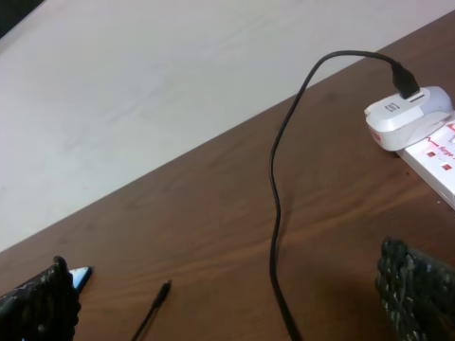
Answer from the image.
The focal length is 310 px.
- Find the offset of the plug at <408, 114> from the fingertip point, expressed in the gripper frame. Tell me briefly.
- Travel 17.4 centimetres to the right, 0.1 centimetres up and 20.4 centimetres forward.
